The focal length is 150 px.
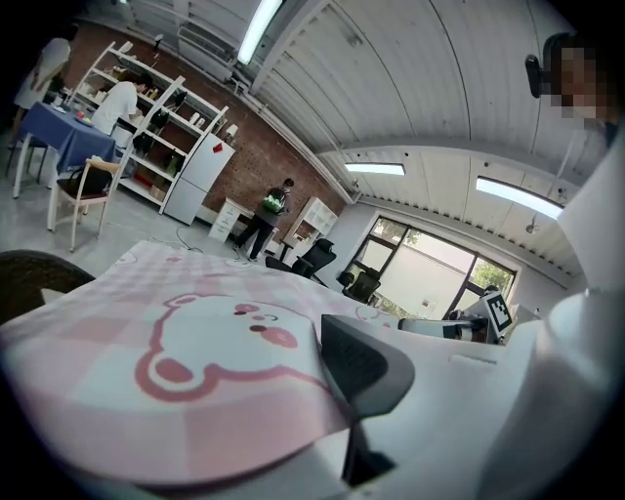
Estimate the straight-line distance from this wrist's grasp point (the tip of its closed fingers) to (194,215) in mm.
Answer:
2826

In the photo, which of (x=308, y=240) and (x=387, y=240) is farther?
(x=308, y=240)

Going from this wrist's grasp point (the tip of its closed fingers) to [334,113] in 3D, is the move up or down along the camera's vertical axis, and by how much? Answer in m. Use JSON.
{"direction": "up", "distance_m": 2.232}

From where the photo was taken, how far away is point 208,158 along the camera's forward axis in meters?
1.810

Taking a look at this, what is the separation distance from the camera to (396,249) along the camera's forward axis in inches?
131.57

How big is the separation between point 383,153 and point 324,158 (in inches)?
66.79

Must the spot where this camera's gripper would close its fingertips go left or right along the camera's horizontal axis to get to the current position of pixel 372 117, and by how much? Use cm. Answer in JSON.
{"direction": "right", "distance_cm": 81.6}

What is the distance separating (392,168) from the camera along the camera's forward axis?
1918 millimetres

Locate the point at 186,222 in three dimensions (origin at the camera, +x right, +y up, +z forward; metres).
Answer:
(-2.132, 0.422, 1.981)

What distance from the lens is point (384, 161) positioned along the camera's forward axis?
2.337 metres

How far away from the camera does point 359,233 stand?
3913 mm

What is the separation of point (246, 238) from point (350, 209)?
10.230ft

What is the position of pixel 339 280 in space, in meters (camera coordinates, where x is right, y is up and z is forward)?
(0.656, -0.869, 3.748)

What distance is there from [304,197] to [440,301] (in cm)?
394.4

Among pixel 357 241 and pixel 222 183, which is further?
pixel 357 241

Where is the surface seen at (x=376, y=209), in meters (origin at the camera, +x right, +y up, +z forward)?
(1.726, 1.056, 3.837)

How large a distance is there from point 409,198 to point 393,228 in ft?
3.129

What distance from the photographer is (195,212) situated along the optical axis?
2.022 meters

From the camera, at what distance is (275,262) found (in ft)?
6.227

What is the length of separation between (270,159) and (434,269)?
430.7 centimetres

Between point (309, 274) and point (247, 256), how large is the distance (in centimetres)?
148.9

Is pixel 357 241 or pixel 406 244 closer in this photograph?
pixel 406 244

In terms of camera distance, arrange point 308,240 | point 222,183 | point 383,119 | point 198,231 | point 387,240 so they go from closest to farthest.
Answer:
point 383,119
point 198,231
point 222,183
point 387,240
point 308,240

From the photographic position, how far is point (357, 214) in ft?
13.648

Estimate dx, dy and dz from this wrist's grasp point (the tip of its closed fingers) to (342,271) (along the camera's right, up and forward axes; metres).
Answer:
(0.762, -0.619, 3.845)

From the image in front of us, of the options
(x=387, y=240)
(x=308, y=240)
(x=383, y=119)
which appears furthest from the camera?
(x=308, y=240)

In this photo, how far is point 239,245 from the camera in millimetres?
2730
